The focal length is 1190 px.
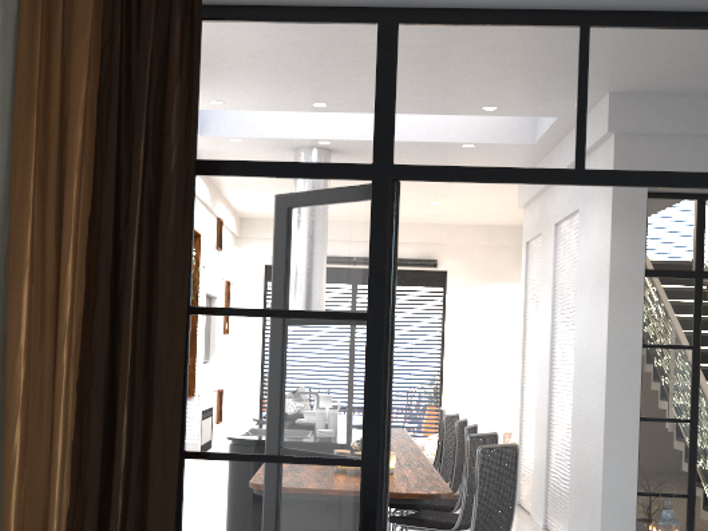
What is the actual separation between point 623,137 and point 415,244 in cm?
1257

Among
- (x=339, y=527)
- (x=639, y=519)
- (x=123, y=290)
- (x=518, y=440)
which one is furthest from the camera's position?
(x=518, y=440)

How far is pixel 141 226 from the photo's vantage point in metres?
3.88

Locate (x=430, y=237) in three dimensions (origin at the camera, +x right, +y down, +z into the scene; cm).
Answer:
(105, -38, 1676)

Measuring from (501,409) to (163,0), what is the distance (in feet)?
43.5

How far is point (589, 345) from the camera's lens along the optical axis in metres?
8.94

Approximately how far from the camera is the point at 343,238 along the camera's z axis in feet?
13.8

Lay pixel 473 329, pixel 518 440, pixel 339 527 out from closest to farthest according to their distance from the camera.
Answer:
pixel 339 527, pixel 518 440, pixel 473 329

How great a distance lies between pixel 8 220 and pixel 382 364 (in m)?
1.38

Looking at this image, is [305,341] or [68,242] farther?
[305,341]

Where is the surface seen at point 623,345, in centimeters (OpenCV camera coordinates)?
(184, 56, 835)

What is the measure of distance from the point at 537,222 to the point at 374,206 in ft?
25.4

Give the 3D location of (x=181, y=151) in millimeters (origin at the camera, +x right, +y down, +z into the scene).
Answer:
(-565, -372, 3873)

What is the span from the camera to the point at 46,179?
12.9ft

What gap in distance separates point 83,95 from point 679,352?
5.72m

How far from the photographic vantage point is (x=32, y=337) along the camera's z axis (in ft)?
12.7

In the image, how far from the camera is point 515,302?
659 inches

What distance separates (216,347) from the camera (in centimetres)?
417

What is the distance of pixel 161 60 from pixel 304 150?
61 cm

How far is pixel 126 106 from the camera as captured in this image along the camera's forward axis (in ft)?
13.0

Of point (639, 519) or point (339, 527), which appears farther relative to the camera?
point (639, 519)

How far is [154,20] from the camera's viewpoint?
3.95 meters
